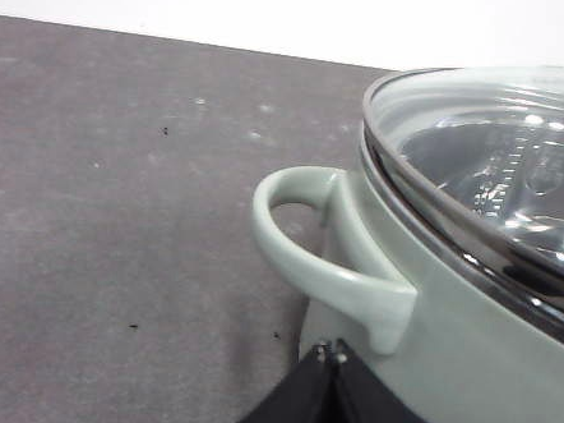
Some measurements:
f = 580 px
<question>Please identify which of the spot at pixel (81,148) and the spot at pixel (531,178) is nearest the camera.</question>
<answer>the spot at pixel (531,178)</answer>
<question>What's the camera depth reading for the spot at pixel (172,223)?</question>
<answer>0.393 meters</answer>
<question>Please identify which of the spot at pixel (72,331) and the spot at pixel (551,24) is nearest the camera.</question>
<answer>the spot at pixel (72,331)</answer>
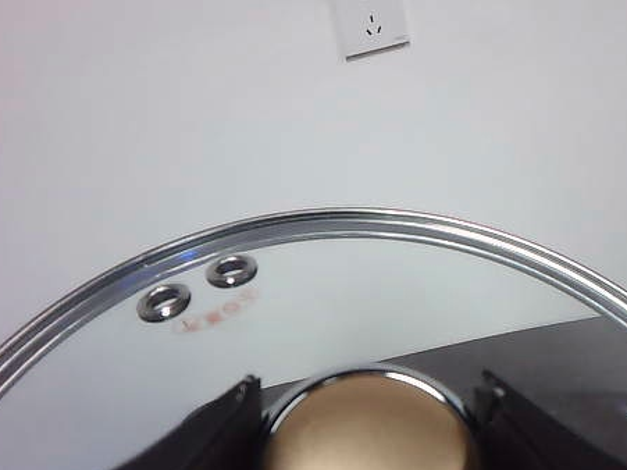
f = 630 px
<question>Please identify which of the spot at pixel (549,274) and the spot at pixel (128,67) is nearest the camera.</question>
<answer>the spot at pixel (549,274)</answer>
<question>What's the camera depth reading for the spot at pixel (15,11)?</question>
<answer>0.750 meters</answer>
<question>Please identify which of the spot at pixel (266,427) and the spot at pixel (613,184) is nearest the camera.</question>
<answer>the spot at pixel (266,427)</answer>
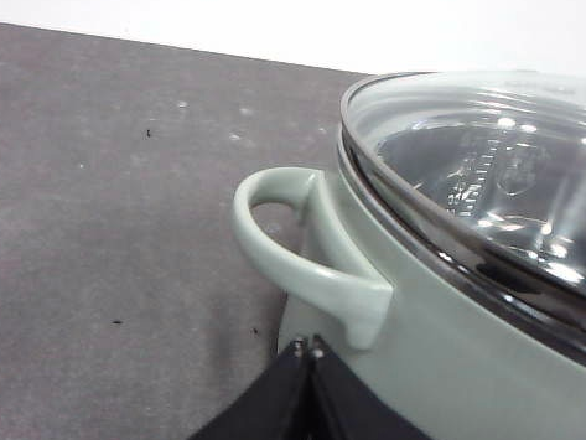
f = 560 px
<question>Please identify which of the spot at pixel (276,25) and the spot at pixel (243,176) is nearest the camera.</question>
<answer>the spot at pixel (243,176)</answer>
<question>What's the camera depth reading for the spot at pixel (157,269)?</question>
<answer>0.344 meters</answer>
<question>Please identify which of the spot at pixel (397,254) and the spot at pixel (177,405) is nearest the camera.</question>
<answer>the spot at pixel (397,254)</answer>
